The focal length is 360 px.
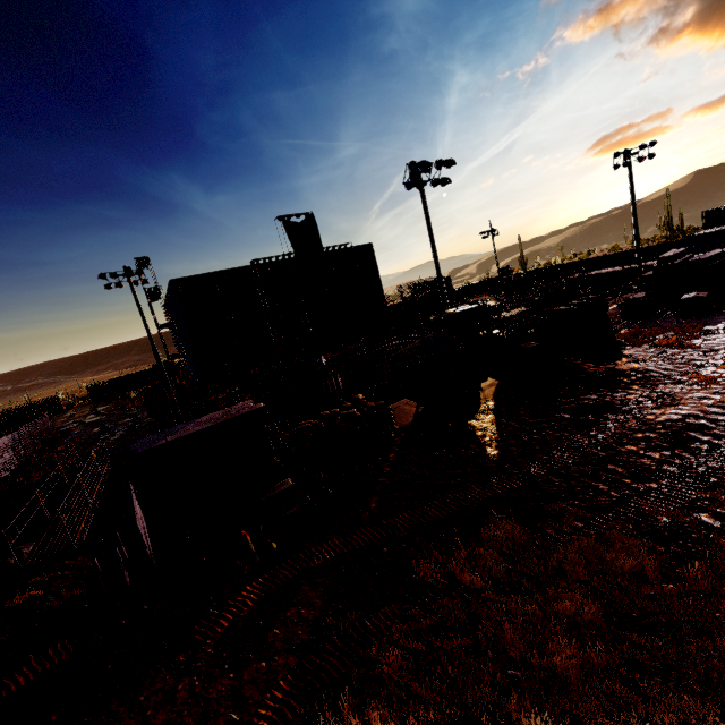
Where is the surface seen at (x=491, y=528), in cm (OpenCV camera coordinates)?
(286, 369, 807)

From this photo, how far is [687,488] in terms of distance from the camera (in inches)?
317

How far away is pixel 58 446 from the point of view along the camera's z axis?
1140 inches

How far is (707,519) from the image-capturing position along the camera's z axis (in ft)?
23.5

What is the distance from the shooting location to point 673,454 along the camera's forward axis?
9336 mm

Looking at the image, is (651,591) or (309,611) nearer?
(651,591)

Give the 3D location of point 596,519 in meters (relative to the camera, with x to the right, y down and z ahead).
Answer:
(5.06, 3.40, 7.85)

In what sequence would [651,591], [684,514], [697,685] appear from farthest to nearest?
[684,514] → [651,591] → [697,685]

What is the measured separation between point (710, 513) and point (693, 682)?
384 cm

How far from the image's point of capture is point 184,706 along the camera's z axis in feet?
20.1

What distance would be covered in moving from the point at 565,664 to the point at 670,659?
54.0 inches

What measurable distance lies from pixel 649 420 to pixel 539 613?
8.21 m

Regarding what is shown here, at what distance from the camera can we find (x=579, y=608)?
589cm

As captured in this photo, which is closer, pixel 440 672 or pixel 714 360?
pixel 440 672

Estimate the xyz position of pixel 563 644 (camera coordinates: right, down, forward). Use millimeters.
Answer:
(2999, 4198, 5406)

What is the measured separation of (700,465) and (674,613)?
4.73 metres

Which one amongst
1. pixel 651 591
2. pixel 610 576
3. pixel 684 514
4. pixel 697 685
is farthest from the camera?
pixel 684 514

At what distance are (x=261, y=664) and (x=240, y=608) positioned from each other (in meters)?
1.58

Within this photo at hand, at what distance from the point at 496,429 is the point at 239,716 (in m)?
10.6

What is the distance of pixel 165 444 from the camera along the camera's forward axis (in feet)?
36.7

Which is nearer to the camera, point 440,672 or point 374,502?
point 440,672

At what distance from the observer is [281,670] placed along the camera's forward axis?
20.8 ft

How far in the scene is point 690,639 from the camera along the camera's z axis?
515 cm
